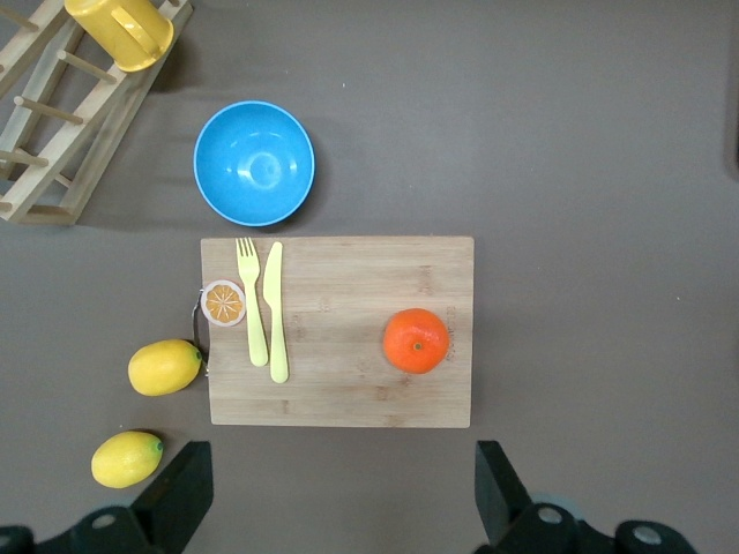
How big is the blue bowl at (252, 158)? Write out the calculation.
True span ≈ 13.4 cm
Opposite edges: (254, 100), (254, 225)
Span in pixels = 225 − 100 = 125 px
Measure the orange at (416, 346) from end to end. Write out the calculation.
True span ≈ 7.3 cm
Opposite edges: (416, 308), (416, 373)
Span in pixels = 373 − 308 = 65 px
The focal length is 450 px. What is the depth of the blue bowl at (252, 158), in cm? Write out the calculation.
Distance = focal length × true span / span in pixels = 450 × 13.4 / 125 = 48.2 cm
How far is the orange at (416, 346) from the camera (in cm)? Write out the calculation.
Distance = focal length × true span / span in pixels = 450 × 7.3 / 65 = 50.5 cm
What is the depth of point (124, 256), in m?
0.557
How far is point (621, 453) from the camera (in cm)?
56.4
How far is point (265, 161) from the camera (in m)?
0.524
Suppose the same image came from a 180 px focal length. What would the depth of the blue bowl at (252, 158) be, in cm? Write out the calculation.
Distance = focal length × true span / span in pixels = 180 × 13.4 / 125 = 19.3 cm
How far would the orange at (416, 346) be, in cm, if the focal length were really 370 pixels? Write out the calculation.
Distance = focal length × true span / span in pixels = 370 × 7.3 / 65 = 41.6 cm
